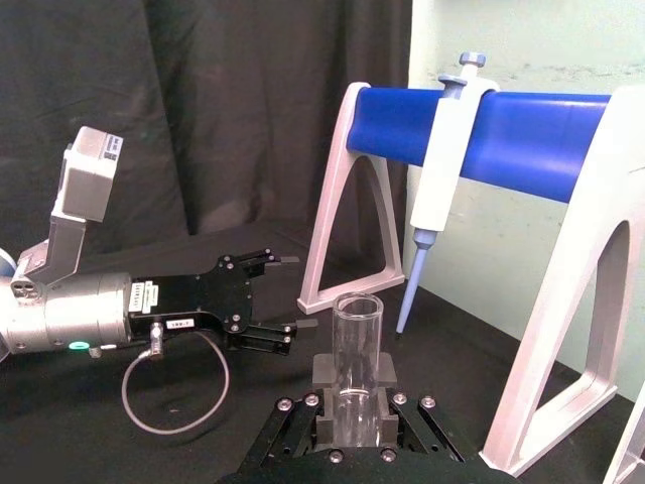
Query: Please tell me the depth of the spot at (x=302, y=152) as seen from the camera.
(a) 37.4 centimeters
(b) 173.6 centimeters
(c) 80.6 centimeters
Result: c
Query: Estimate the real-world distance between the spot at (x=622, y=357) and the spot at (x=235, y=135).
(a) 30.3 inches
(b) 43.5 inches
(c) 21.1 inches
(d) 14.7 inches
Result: a
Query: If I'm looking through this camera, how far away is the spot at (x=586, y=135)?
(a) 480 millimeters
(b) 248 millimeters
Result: b
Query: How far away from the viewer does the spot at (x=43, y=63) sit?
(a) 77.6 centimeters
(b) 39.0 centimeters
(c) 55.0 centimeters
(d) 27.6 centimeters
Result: c
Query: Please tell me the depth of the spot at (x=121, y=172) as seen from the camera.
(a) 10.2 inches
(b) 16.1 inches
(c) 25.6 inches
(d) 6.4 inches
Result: c
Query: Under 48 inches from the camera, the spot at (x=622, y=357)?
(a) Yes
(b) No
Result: a
